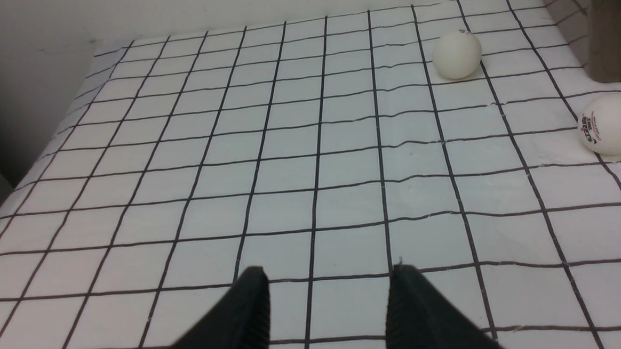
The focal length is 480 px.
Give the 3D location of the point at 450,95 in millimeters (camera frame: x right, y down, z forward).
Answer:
(114, -65, 394)

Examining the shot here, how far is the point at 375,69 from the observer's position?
44.4 centimetres

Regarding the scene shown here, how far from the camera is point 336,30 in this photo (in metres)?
0.517

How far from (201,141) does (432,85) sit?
19.8 cm

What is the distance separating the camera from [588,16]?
14.04 inches

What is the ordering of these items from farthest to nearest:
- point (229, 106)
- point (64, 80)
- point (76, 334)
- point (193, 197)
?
1. point (64, 80)
2. point (229, 106)
3. point (193, 197)
4. point (76, 334)

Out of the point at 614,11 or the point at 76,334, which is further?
the point at 614,11

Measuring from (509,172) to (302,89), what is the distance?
19.5 cm

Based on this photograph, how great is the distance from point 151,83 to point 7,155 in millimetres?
329

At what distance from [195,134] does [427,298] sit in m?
0.324

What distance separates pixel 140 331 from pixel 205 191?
110 millimetres

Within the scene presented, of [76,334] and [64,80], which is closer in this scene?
[76,334]

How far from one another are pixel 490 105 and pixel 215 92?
0.780 ft

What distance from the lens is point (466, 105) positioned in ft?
1.247

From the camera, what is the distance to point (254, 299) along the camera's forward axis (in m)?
0.096

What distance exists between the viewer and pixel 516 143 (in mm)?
335

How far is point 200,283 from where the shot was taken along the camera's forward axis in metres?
0.276

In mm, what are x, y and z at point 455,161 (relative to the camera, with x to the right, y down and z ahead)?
(98, -9, 325)

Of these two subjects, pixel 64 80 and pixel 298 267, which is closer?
pixel 298 267

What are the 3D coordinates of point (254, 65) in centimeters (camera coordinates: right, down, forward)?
(-5.5, -10.7, 47.6)

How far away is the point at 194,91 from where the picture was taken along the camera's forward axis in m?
0.448

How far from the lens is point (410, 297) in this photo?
0.098 metres

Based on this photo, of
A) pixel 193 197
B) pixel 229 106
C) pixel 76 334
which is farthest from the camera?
pixel 229 106
